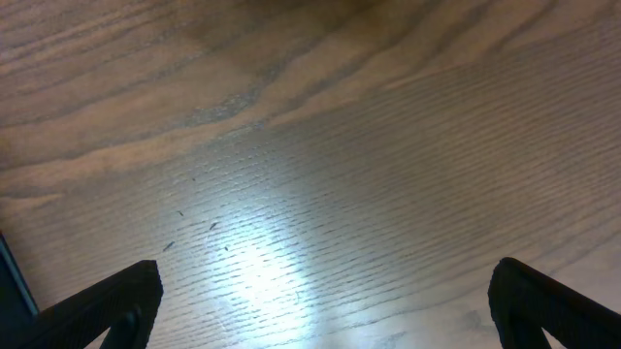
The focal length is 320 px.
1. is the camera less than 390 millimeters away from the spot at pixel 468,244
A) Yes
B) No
A
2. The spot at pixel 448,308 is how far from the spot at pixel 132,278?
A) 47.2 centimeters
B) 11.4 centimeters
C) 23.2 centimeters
C
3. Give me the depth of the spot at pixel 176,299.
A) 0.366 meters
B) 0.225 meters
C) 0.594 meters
B
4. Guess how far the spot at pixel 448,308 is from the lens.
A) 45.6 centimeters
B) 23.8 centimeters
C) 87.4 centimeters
B
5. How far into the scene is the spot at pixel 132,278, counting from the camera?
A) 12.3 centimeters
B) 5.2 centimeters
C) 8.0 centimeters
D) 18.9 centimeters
C
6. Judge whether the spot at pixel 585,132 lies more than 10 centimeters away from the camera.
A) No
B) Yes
B
